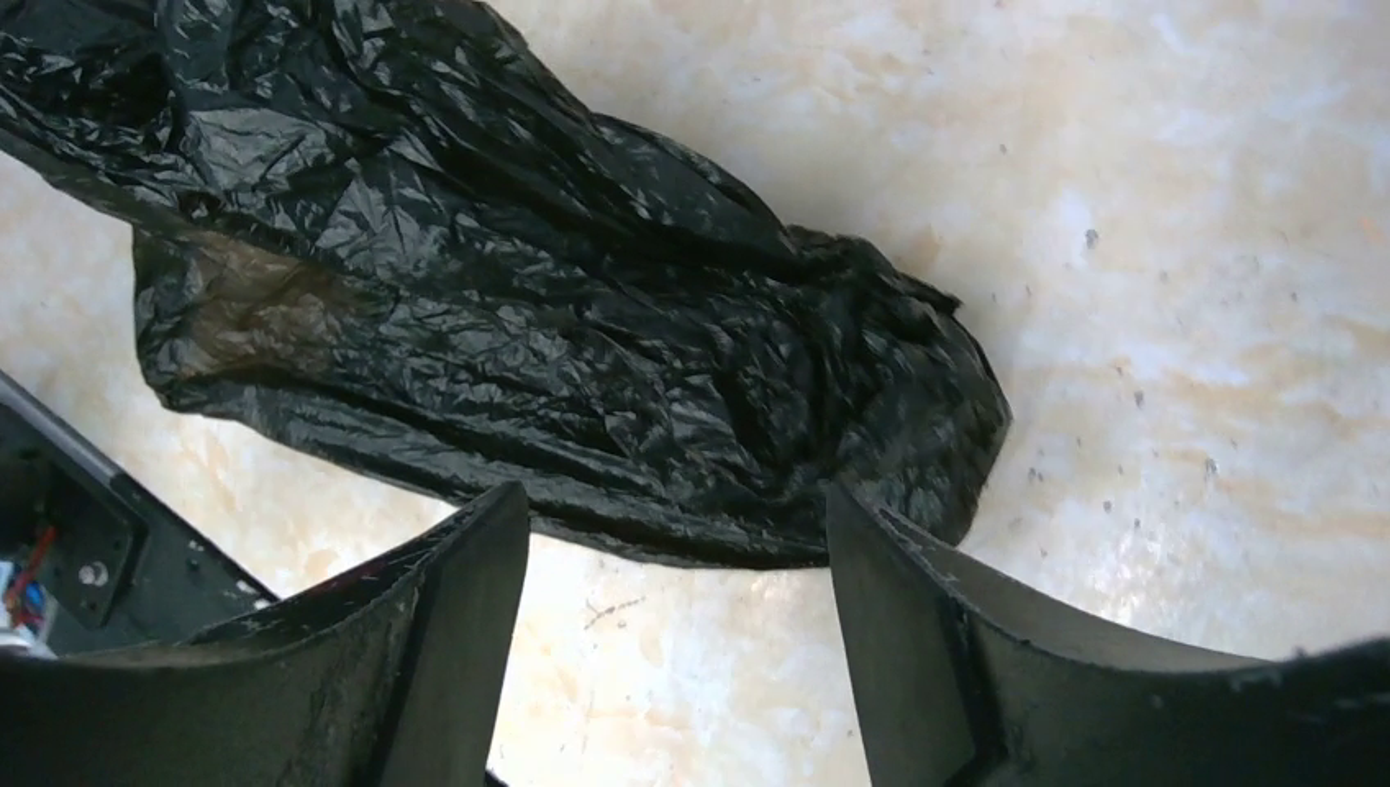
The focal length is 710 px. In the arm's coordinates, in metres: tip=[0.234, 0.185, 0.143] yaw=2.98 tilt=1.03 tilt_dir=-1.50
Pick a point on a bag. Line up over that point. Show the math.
Bag: pixel (466, 287)
Going straight down, the gripper lands at: (765, 491)
Gap right in the picture ≈ -0.067 m
Gap up in the picture ≈ 0.054 m
Picture right, in the arm's axes = (cos(yaw), sin(yaw)) = (cos(2.98), sin(2.98)) = (-0.987, 0.161)
Picture up, in the arm's axes = (-sin(yaw), cos(yaw)) = (-0.161, -0.987)
Move = gap right × picture right + gap up × picture up = -0.067 × (-0.987, 0.161) + 0.054 × (-0.161, -0.987) = (0.057, -0.064) m
New position = tip + move = (0.234, 0.185) + (0.057, -0.064) = (0.291, 0.121) m
Length of the move = √(0.057² + (-0.064)²) = 0.086 m
Lined up to begin with (within 0.02 m)? 0.086 ≥ 0.02, so no
